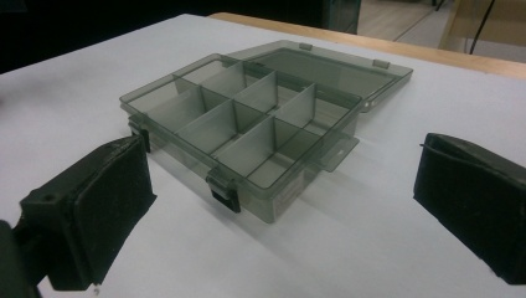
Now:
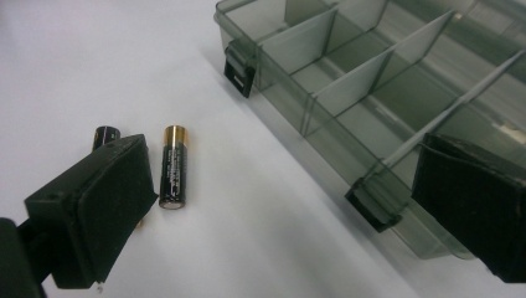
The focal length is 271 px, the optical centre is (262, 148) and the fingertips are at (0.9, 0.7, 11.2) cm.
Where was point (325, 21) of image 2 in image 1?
[195, 93]
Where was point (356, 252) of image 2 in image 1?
[223, 231]
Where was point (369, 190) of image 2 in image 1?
[211, 179]
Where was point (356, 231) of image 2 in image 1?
[224, 218]
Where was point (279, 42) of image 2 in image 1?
[162, 111]
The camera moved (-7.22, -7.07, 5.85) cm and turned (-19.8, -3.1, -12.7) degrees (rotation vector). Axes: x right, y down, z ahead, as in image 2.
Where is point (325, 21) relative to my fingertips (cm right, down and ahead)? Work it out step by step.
Same point in image 1: (195, 93)
Lens distortion: small
With the camera's turn undone = (195, 93) rotated by (19.8, 3.1, 12.7) degrees = (228, -29)
Disparity in x = 228 − 325 = -97 px
Pixels from centre = 228 − 262 = -34 px
Depth = (focal length × move right − pixels from centre × move ahead) ÷ disparity = (271 × (-7.22) − (-34) × 5.85) ÷ (-97) = (-1956.62 − (-198.9)) ÷ (-97) = -1757.72 ÷ (-97) = 18.1 cm
Right of the camera = (x − centre x) × depth ÷ focal length = (325 − 262) × 18.1 ÷ 271 = 4.2 cm
Down from the camera = (y − centre y) × depth ÷ focal length = (21 − 148) × 18.1 ÷ 271 = -8.5 cm
Offset = (right, down, depth) − fingertips = (4.2, -8.5, 18.1) − (0.9, 0.7, 11.2) = (3.3, -9.2, 6.9) cm
Would the fingertips close on that exact spot? no
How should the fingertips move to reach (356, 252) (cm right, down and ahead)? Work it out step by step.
Same point in image 1: (223, 231)
Lens distortion: small
With the camera's turn undone = (223, 231) rotated by (19.8, 3.1, 12.7) degrees = (233, 127)
Disparity in y = 127 − 252 = -125 px
Pixels from centre = 127 − 148 = -21 px
Depth = (focal length × move down − pixels from centre × move ahead) ÷ disparity = (271 × (-7.07) − (-21) × 5.85) ÷ (-125) = (-1915.97 − (-122.85)) ÷ (-125) = -1793.12 ÷ (-125) = 14.3 cm
Right of the camera = (x − centre x) × depth ÷ focal length = (356 − 262) × 14.3 ÷ 271 = 5.0 cm
Down from the camera = (y − centre y) × depth ÷ focal length = (252 − 148) × 14.3 ÷ 271 = 5.5 cm
Offset = (right, down, depth) − fingertips = (5.0, 5.5, 14.3) − (0.9, 0.7, 11.2) = (4.1, 4.8, 3.1) cm
Would the fingertips close on that exact spot? no
